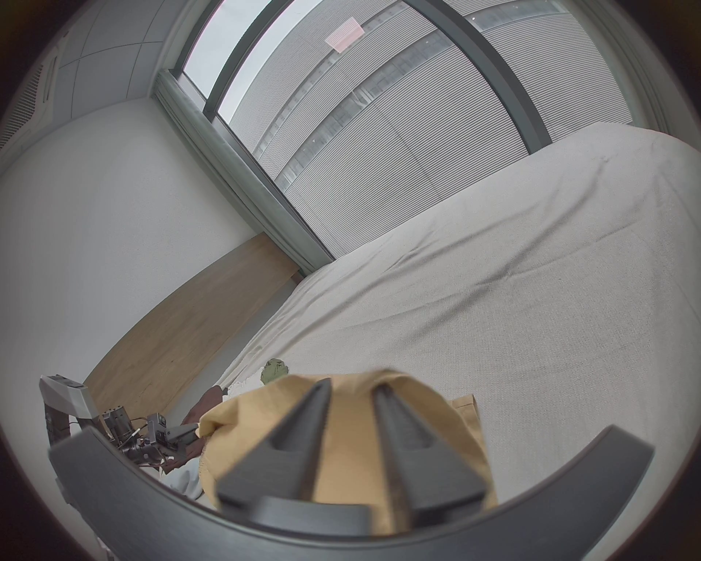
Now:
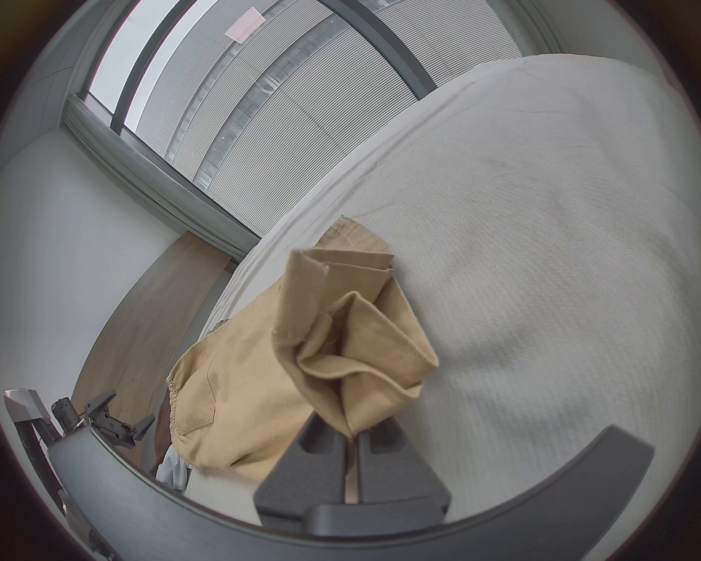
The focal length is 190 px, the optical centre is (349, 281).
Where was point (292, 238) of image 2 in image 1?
[378, 311]
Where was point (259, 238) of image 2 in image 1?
[331, 258]
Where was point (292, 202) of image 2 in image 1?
[374, 232]
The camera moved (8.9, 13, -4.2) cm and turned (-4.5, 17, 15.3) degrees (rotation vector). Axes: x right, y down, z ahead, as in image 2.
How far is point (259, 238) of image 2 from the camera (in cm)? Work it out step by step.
Match in image 1: (331, 258)
Lens distortion: too large to triangulate
Depth ≈ 121.2 cm
